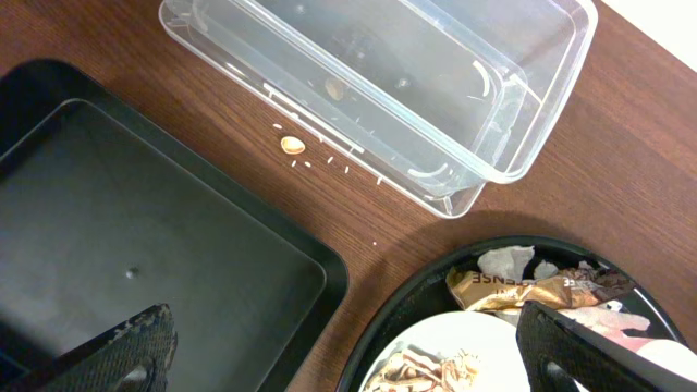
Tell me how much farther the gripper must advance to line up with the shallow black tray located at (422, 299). 160 millimetres
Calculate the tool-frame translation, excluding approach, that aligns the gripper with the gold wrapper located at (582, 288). 189 millimetres right, 120 millimetres down
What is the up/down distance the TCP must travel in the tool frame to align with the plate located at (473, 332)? 152 millimetres down
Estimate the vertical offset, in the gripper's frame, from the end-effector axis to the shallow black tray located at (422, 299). 138 millimetres down
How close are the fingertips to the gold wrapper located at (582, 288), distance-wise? 271 millimetres
